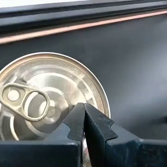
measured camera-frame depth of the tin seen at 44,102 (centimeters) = 11.2
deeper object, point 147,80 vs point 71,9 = point 147,80
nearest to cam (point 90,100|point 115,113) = point 90,100
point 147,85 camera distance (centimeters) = 20.7
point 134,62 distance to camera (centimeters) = 20.8
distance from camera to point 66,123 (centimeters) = 7.2
